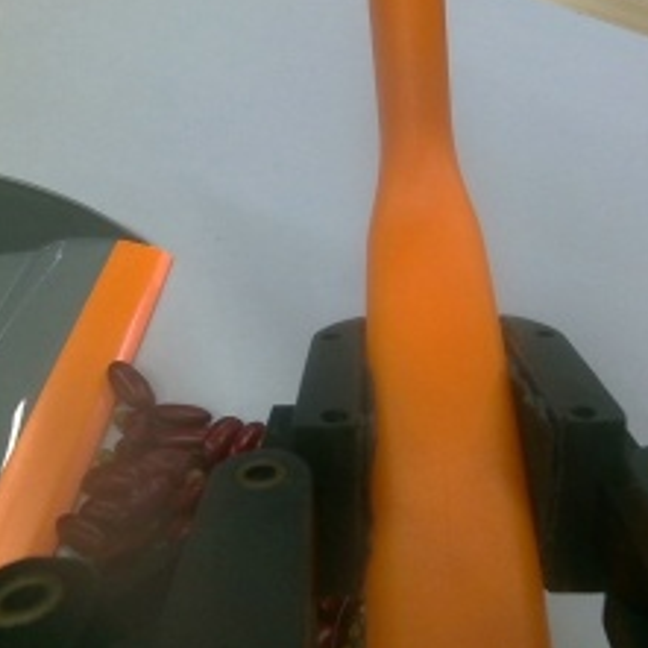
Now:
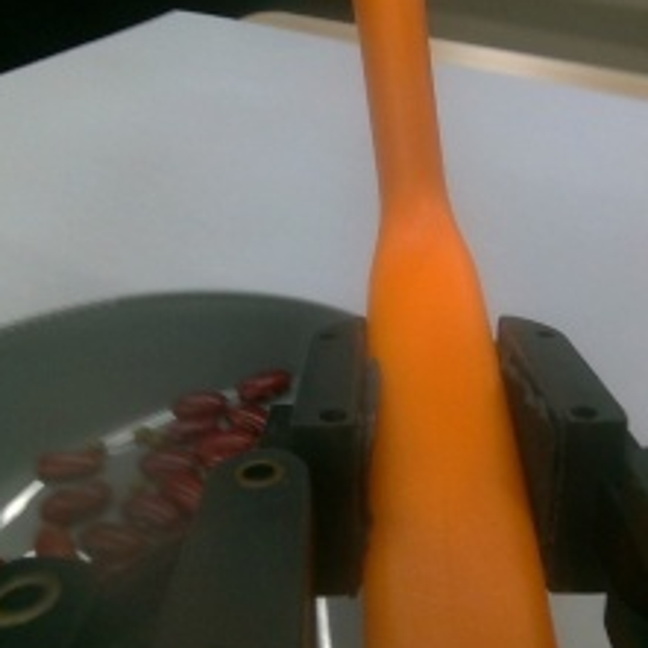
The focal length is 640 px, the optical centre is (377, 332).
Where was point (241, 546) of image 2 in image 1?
on the gripper
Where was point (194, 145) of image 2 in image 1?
[43, 13]
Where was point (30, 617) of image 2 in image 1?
on the gripper
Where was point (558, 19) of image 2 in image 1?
out of view
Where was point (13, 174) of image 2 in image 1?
out of view
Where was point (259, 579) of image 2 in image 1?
on the gripper
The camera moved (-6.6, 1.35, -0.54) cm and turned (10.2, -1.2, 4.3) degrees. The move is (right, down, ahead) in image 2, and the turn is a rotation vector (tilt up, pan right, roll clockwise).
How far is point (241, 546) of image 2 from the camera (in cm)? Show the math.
Match in image 1: it moves with the camera, so can't triangulate
Depth ≈ 6.0 cm
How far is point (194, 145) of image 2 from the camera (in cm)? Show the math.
Match in image 1: (43, 13)
Lens distortion: small
Corrected for the turn = (43, 13) rotated by (-10.2, 1.2, -4.3) degrees = (63, 170)
Shift in x = 63 − 194 = -131 px
Pixels from centre = 63 − 377 = -314 px
Depth = (focal length × move right − pixels from centre × move ahead) ÷ shift = (640 × (-6.6) − (-314) × (-0.54)) ÷ (-131) = (-4224 − 169.56) ÷ (-131) = -4393.56 ÷ (-131) = 33.5 cm
